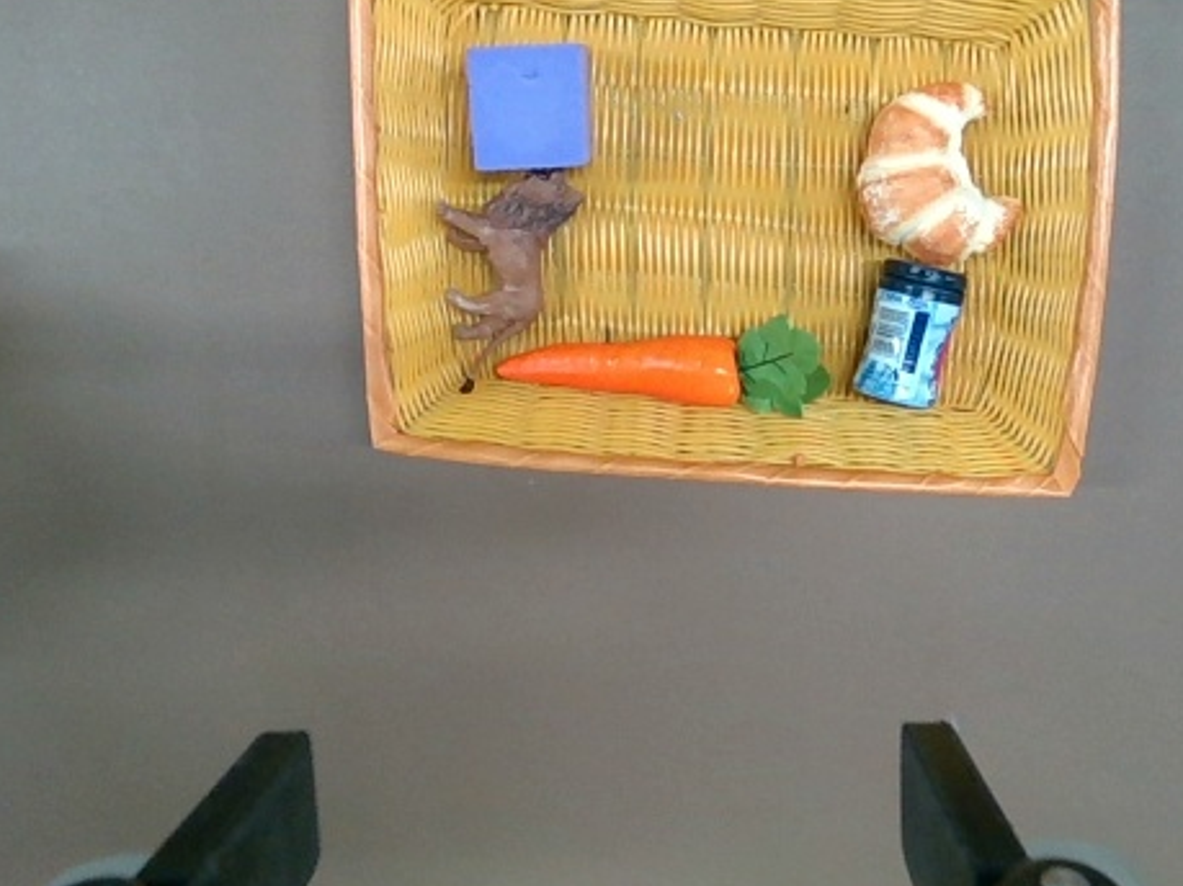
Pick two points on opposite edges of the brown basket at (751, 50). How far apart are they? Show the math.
Physical size: about 39.1 cm
Edges: (359, 186), (1108, 223)
Apparent size = sqrt((1108 - 359)^2 + (223 - 186)^2) = 750 px
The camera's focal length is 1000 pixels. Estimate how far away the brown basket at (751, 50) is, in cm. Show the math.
Distance from the camera = focal length * physical size / apparent size = 1000 * 39.1 / 750 = 52.1 cm
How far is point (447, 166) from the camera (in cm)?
56.7
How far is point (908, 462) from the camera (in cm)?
55.2
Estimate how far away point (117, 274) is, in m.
0.59
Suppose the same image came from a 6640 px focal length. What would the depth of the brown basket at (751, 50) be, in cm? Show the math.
Distance from the camera = focal length * physical size / apparent size = 6640 * 39.1 / 750 = 346.2 cm
